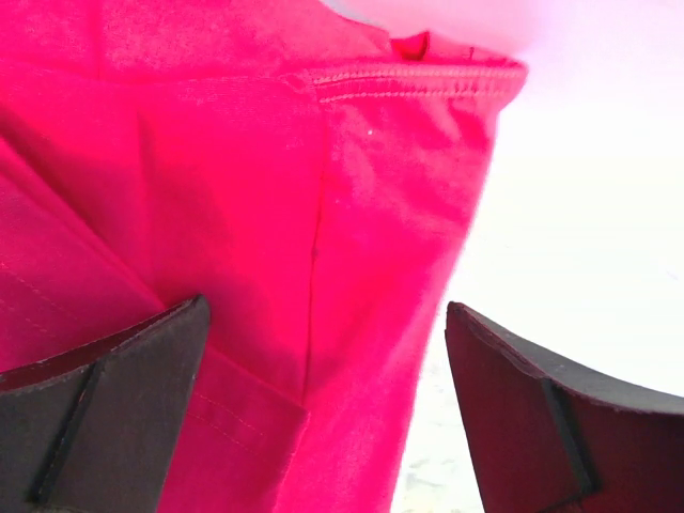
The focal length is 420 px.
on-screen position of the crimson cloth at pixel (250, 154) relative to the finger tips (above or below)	Above
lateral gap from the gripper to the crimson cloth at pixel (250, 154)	Left: 26 millimetres
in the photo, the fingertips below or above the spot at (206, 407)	Above
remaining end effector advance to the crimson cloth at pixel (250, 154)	41 millimetres
